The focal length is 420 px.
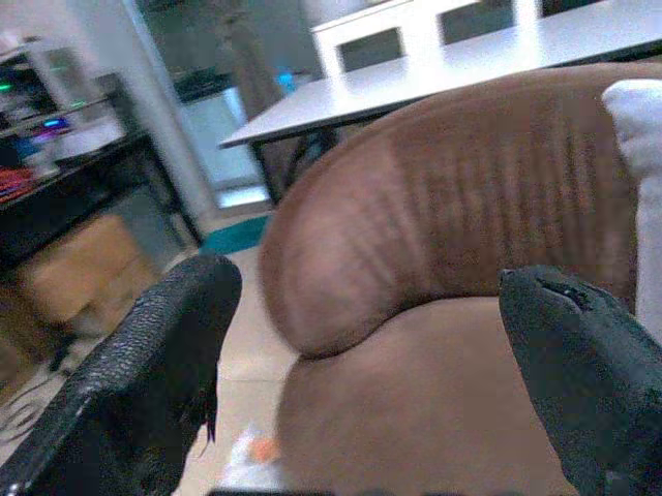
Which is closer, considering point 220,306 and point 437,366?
point 220,306

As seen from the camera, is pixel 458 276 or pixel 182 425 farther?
pixel 458 276

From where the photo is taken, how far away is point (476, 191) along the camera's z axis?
0.734 metres

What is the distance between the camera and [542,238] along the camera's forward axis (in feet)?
2.307

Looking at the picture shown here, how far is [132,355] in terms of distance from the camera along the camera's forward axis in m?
0.062

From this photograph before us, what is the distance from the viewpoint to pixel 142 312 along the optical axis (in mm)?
70

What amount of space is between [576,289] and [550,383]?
0.73 inches

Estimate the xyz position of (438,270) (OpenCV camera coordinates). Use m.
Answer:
(0.193, 0.041, 0.800)

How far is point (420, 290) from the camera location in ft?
2.699

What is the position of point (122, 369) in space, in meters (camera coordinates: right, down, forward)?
(-0.031, 0.017, 0.060)

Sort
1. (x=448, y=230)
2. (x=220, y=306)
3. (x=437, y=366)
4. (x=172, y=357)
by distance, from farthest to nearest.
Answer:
(x=448, y=230) → (x=437, y=366) → (x=220, y=306) → (x=172, y=357)

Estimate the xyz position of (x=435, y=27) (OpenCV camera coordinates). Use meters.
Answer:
(0.318, -0.705, 1.333)

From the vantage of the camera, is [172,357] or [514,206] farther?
[514,206]

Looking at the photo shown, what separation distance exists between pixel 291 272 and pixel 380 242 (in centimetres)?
17.4

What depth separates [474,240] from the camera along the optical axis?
2.474 feet

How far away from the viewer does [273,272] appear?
734mm

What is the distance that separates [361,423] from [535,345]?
1.902 ft

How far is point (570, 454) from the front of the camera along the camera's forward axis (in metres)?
0.074

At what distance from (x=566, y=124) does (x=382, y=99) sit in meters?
0.399

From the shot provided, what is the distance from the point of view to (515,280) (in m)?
0.094

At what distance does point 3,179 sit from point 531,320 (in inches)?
61.59

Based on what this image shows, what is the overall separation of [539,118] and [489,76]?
0.660ft

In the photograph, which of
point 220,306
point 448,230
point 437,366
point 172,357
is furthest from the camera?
point 448,230
